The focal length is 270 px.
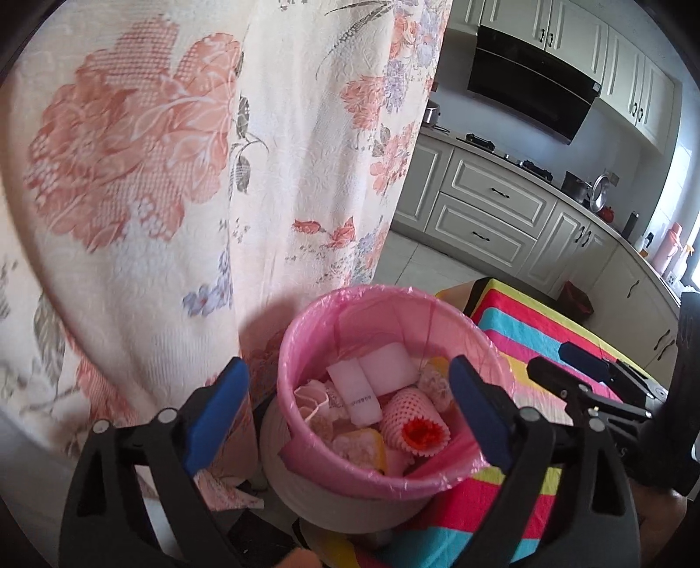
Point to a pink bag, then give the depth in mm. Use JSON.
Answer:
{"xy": [306, 315], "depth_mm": 274}

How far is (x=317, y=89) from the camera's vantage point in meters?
0.181

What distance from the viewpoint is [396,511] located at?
0.939 feet

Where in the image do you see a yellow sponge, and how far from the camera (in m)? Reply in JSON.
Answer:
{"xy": [376, 446], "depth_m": 0.250}

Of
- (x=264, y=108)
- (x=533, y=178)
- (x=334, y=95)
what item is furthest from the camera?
(x=533, y=178)

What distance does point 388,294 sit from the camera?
0.330 metres

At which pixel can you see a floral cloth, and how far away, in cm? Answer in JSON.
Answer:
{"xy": [175, 175], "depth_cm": 8.6}

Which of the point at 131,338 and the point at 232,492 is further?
the point at 232,492

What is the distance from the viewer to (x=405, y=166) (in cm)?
53.3

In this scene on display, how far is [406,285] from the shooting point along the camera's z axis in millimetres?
1504

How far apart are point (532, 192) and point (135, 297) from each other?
1.845m

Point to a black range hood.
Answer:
(530, 79)

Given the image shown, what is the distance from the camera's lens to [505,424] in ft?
0.214

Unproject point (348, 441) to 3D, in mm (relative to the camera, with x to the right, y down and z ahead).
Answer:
(1, 169, 262)

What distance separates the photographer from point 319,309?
29.2cm

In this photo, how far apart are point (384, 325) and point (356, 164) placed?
0.698ft

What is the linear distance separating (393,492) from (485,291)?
495 mm

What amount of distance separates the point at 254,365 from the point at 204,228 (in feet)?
0.857

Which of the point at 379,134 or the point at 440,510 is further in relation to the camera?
the point at 379,134

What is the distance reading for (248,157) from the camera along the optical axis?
0.174 meters

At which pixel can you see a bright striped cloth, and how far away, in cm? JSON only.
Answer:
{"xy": [516, 323], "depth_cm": 44.4}

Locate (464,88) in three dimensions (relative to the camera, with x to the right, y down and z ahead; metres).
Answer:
(0.910, -1.547, 1.529)
